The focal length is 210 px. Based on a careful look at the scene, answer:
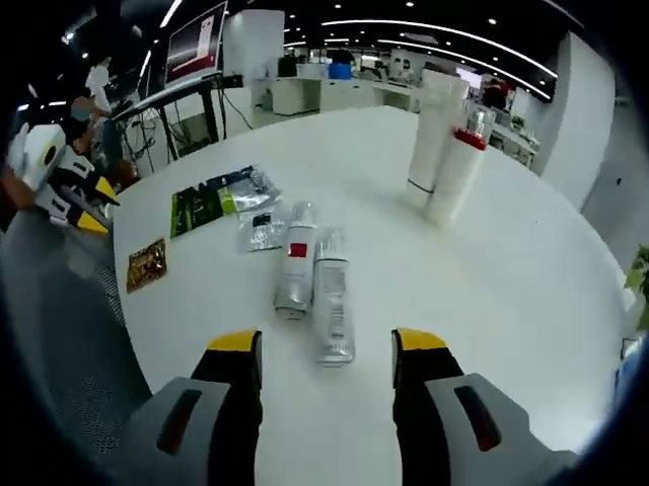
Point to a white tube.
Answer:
[432, 137]

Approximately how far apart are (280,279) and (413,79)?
5704mm

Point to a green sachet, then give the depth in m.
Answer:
(203, 208), 0.259 m

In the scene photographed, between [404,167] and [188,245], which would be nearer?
[188,245]

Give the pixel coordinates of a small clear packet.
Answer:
[266,231]

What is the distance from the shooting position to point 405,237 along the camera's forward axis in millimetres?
245

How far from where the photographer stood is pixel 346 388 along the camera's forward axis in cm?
13.1

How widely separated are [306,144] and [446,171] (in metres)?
0.312

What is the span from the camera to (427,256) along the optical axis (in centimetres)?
22.5

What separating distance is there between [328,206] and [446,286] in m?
0.175

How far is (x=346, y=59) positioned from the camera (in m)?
3.469

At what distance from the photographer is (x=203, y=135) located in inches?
69.79

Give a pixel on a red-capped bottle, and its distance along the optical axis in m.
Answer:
(456, 172), 0.198 m

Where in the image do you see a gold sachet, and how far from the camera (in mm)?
(147, 263), 188 mm

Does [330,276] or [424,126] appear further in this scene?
[424,126]

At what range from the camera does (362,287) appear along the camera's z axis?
0.642ft

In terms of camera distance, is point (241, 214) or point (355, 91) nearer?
point (241, 214)

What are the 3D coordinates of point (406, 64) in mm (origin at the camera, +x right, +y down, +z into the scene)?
(1950, -4291, 3663)

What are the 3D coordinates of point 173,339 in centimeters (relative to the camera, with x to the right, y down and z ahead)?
(-13.6, 9.0, 14.0)

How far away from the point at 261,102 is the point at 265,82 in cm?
45.8

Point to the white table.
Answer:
[527, 304]

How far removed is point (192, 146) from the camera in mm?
1941

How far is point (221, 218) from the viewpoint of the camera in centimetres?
25.2
